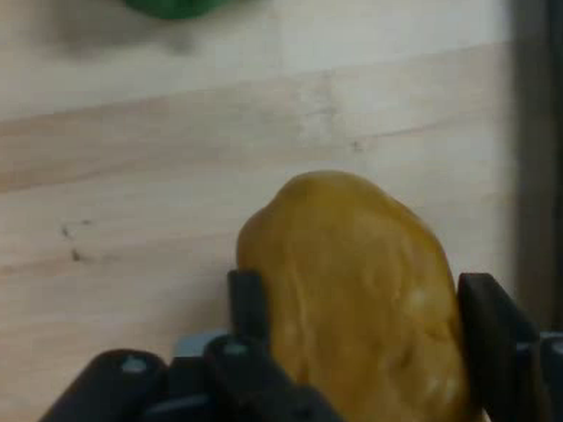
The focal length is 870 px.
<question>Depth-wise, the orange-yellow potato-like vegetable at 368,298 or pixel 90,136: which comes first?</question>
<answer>the orange-yellow potato-like vegetable at 368,298</answer>
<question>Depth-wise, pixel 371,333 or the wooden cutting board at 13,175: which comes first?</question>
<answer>pixel 371,333</answer>
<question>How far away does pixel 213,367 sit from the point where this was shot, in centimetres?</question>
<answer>13.1cm</answer>
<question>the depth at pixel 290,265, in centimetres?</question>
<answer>17.9cm</answer>
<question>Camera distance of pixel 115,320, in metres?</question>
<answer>0.270m</answer>
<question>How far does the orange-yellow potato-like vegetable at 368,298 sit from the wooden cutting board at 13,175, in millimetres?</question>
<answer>151mm</answer>
